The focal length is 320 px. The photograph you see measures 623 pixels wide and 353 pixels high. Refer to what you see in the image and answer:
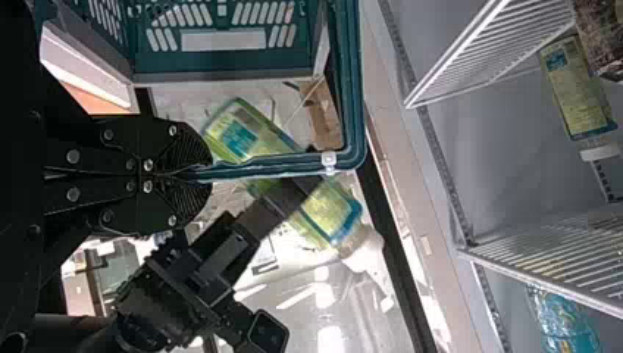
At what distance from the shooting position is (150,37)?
1.215 ft

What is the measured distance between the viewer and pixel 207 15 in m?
0.381

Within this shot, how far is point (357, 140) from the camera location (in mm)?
208

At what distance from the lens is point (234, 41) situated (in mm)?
389

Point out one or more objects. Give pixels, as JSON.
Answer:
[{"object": "held bottle", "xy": [334, 214]}]

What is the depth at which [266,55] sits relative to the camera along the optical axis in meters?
0.395

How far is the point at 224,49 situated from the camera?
38.7cm

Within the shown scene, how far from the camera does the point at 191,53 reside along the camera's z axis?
38.6 cm

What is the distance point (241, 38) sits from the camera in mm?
391
